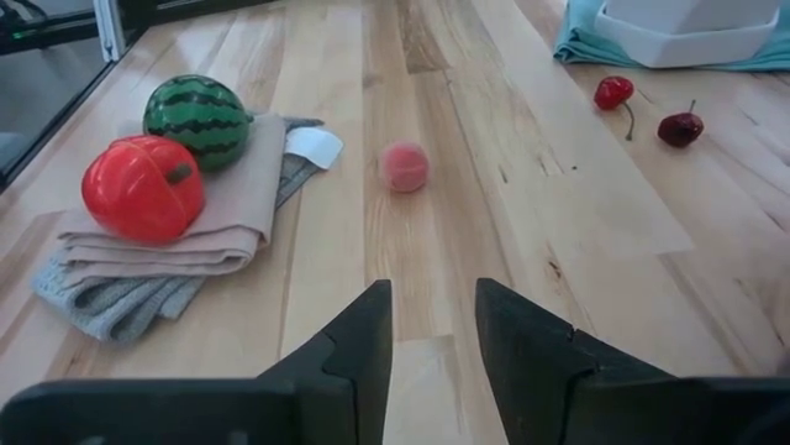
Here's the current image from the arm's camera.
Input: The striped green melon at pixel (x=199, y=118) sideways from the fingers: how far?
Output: left by 12.8 cm
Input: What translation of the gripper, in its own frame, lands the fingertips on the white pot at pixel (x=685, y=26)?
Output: right by 19.8 cm, up by 9.0 cm, forward by 22.4 cm
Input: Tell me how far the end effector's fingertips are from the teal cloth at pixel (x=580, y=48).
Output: 31.3 cm
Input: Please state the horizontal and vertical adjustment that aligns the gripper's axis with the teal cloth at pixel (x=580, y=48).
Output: right by 14.3 cm, up by 7.7 cm
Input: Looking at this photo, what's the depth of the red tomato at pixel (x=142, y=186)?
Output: 20.3 cm
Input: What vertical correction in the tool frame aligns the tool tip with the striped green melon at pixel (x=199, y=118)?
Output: up by 3.3 cm
